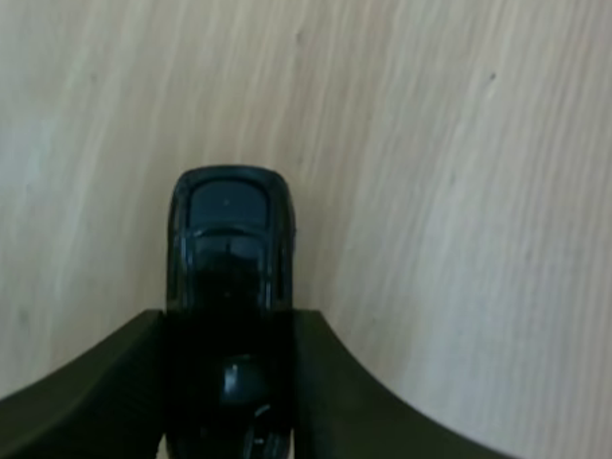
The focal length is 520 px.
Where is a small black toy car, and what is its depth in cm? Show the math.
Position in the image: (230, 232)
Edge pixels: (169, 320), (288, 322)
Size in pixels = √((288 - 169)² + (322 - 320)²) = 119 px
True size ≈ 2.5 cm
Depth = focal length · true size / size in pixels = 520 · 2.5 / 119 = 10.9 cm
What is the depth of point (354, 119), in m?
0.137
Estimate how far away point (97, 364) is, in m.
0.086
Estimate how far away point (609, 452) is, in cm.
13.5
